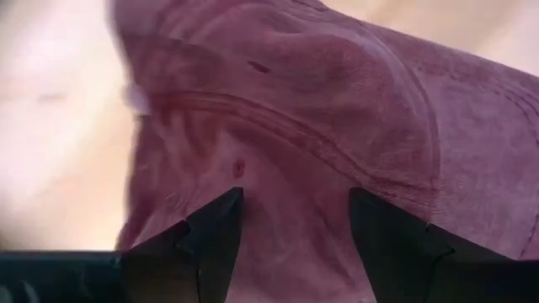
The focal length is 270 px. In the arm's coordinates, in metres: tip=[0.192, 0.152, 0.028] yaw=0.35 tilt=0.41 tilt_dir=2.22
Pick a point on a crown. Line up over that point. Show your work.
Crown: at (338, 100)
Where the gripper would land: (299, 194)
Gap right in the picture ≈ 0.019 m
Gap up in the picture ≈ 0.047 m
Picture right, in the arm's axes = (cos(yaw), sin(yaw)) = (cos(0.35), sin(0.35)) = (0.939, 0.343)
Picture up, in the arm's axes = (-sin(yaw), cos(yaw)) = (-0.343, 0.939)
Move = gap right × picture right + gap up × picture up = 0.019 × (0.939, 0.343) + 0.047 × (-0.343, 0.939) = (0.002, 0.051) m
Goal = tip + move = (0.192, 0.152) + (0.002, 0.051) = (0.194, 0.203) m
Length of the move = √(0.002² + 0.051²) = 0.051 m
Lined up before the move (within 0.02 m)? 0.051 ≥ 0.02, so no
